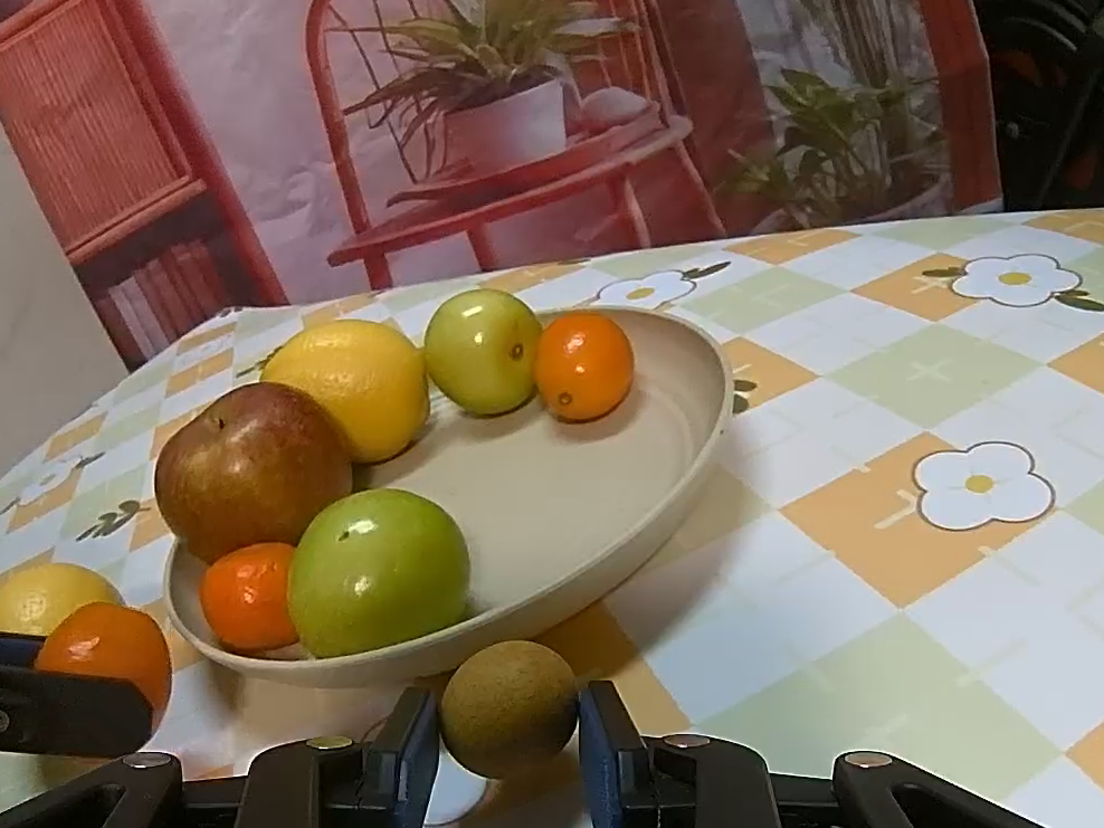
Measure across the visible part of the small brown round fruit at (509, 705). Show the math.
True span: about 2.6 cm
Opposite edges: (493, 777), (524, 640)
Apparent span = sqrt((524 - 493)^2 + (777 - 640)^2) = 140 px
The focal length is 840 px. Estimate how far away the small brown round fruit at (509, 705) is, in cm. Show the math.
Depth = focal length * true span / apparent span = 840 * 2.6 / 140 = 15.6 cm
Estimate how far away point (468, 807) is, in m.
0.178
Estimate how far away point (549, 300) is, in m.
0.437
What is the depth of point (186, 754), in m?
0.226
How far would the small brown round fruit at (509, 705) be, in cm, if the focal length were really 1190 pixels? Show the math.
Depth = focal length * true span / apparent span = 1190 * 2.6 / 140 = 22.1 cm
